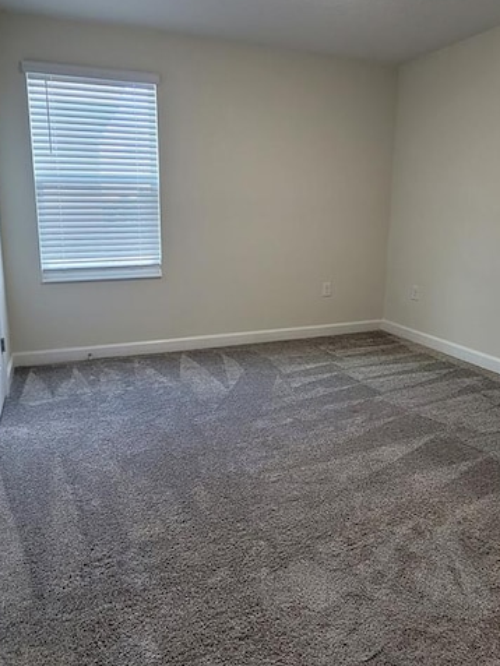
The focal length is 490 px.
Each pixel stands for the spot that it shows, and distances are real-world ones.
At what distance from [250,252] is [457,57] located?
223 centimetres

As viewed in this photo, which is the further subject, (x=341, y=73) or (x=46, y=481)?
(x=341, y=73)

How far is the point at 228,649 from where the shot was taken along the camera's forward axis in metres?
1.45

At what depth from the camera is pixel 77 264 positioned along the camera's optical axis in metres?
3.75

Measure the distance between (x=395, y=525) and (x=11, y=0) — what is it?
370 centimetres

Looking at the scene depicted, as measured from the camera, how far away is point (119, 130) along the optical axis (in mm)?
3596

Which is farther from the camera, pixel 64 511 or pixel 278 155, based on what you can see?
pixel 278 155

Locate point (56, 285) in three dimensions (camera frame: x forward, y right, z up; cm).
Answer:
(373, -147, 38)

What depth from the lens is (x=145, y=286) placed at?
13.0ft

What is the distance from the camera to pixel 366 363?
3889 millimetres

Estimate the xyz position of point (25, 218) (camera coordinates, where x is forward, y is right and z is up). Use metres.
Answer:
(3.52, -1.62, 0.84)

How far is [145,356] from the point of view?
4030mm

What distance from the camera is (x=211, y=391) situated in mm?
3325

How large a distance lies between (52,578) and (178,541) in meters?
0.44

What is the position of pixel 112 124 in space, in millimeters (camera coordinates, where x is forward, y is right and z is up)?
(3570, -1020, 1561)

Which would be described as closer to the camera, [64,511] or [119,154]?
[64,511]

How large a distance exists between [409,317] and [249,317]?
1517mm

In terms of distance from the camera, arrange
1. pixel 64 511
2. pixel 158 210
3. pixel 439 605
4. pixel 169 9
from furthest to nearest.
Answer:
pixel 158 210 > pixel 169 9 > pixel 64 511 > pixel 439 605

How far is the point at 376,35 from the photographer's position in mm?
3510

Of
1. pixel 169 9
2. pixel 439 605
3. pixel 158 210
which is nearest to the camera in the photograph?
pixel 439 605

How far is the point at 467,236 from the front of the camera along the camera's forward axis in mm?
3810

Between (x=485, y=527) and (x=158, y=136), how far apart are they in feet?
10.9

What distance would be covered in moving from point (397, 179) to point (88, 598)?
4.14 metres
